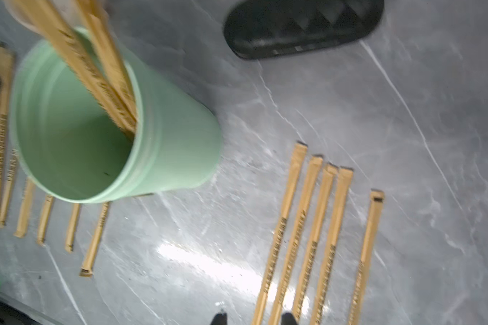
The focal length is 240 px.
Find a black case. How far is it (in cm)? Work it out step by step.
Position in the image: (300, 15)
Edge pixels: (222, 30), (384, 2)
Apparent size = sqrt((384 - 222)^2 + (30 - 2)^2) = 164 px
True size ≈ 16.1 cm
Distance from the camera = focal length * true size / apparent size = 240 * 16.1 / 164 = 23.6 cm
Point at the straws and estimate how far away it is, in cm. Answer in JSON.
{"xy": [330, 248], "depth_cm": 28.1}
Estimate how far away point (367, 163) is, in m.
0.271
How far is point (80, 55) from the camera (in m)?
0.154
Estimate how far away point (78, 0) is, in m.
0.119
